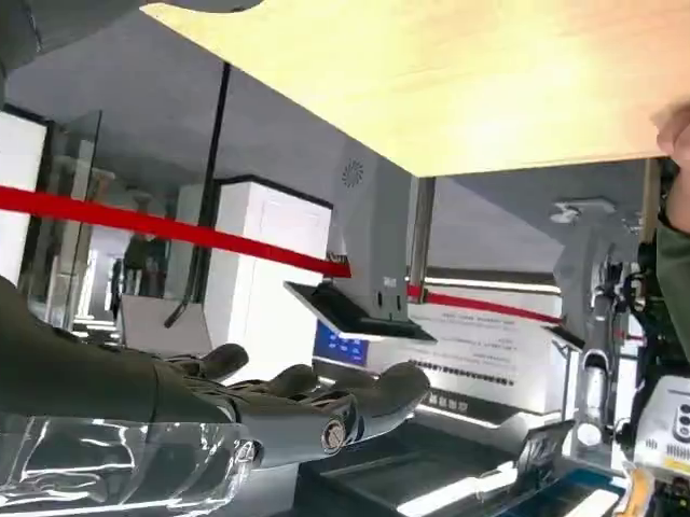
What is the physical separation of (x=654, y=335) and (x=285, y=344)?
2.468 metres

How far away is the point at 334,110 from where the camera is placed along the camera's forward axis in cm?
52.0

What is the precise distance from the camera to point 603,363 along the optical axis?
2.026m

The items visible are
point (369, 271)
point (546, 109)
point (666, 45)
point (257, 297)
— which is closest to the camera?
point (666, 45)

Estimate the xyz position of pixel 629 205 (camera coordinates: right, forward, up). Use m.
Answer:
(1.898, 3.293, 0.359)

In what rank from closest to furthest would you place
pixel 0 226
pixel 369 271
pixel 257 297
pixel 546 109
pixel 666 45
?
1. pixel 666 45
2. pixel 546 109
3. pixel 369 271
4. pixel 0 226
5. pixel 257 297

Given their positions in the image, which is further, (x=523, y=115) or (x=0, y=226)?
(x=0, y=226)

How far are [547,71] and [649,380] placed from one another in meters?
1.935

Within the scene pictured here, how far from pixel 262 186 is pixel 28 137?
65.03 inches

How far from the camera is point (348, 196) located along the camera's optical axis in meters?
1.632

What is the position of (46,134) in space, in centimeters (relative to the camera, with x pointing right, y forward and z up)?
(-196.2, 289.2, 82.2)

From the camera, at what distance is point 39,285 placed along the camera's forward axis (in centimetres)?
269.5

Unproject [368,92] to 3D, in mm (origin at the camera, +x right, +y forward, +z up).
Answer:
(22, 469, 166)

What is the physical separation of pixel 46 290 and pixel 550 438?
15.632 feet

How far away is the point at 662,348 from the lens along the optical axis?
1952mm

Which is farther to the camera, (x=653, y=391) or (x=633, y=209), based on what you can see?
(x=633, y=209)

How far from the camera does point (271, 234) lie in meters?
3.794

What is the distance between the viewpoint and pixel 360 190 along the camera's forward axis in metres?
1.594

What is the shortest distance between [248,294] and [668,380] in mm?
2535

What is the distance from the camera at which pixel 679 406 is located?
5.979ft

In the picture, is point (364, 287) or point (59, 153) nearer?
point (364, 287)

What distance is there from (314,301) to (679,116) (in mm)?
1083

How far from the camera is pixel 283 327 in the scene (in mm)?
3686
